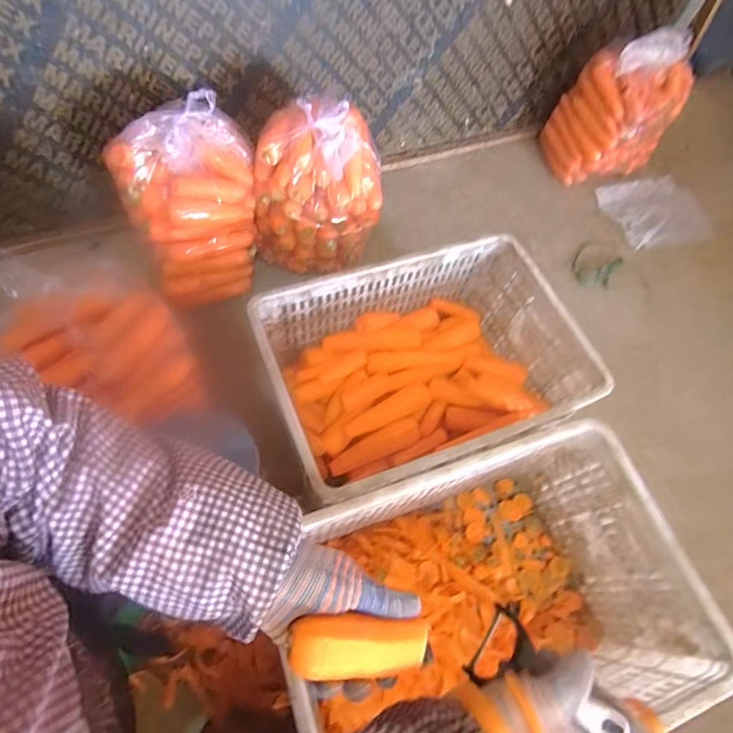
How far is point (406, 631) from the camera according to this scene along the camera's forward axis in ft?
1.062

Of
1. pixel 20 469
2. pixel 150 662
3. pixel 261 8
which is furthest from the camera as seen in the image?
pixel 261 8

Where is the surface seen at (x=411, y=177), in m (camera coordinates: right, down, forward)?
(0.118, -0.490, 1.186)

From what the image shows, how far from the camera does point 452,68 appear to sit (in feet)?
3.580

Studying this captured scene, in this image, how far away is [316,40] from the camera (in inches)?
36.49

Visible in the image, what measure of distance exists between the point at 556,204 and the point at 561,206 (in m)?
0.014

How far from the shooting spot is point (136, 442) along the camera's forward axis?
337mm

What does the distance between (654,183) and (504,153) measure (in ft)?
1.334

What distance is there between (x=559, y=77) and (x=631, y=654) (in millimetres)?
1311

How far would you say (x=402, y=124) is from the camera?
3.753 feet

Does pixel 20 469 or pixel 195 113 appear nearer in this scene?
pixel 20 469

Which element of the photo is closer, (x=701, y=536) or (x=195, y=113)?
(x=195, y=113)

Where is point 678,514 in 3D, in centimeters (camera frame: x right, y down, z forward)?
(59.9, 28.4, 87.6)

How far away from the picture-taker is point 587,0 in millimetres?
1088

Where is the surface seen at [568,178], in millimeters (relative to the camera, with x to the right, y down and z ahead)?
(530, -493, 1196)

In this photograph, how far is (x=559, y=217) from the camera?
1.174 meters

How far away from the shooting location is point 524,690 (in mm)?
318

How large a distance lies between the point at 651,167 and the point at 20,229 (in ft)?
5.239

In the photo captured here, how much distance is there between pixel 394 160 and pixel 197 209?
2.011 feet

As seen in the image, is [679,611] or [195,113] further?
[195,113]

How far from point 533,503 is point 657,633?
259mm

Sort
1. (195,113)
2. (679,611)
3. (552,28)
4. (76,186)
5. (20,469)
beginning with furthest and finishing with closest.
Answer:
1. (552,28)
2. (76,186)
3. (195,113)
4. (679,611)
5. (20,469)

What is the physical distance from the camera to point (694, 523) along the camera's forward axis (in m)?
0.876
